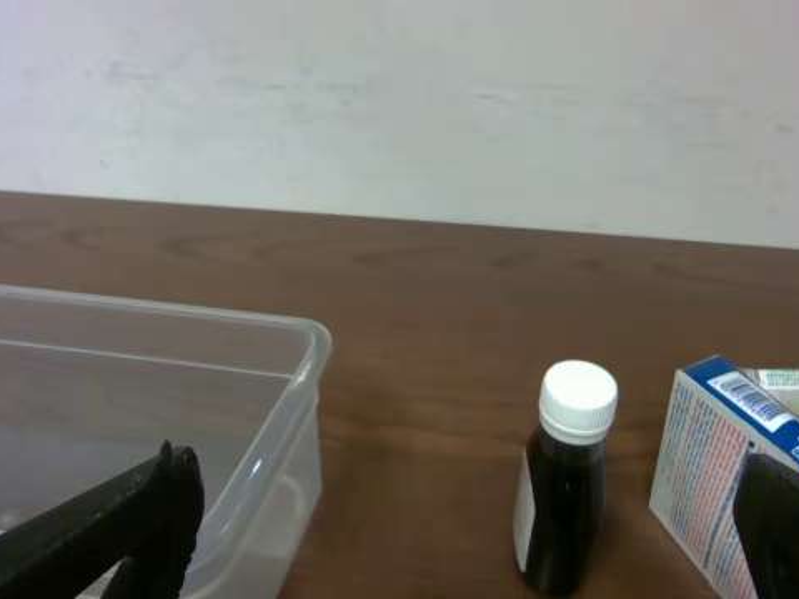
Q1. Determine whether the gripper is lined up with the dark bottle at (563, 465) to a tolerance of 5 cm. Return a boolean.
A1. False

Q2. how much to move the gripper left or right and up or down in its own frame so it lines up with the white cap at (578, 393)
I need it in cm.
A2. Aligning the claw with the white cap at (578, 393) in the end effector's frame takes 4.1 cm to the right and 4.6 cm down.

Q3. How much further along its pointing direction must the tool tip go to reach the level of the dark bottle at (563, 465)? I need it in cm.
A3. Something like 9.4 cm.

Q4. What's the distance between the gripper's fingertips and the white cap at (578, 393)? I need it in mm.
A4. Around 117 mm to the white cap at (578, 393).

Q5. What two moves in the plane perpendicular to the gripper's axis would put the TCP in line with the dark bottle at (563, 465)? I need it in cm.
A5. Move the gripper 3.7 cm to the right and 7.6 cm down.

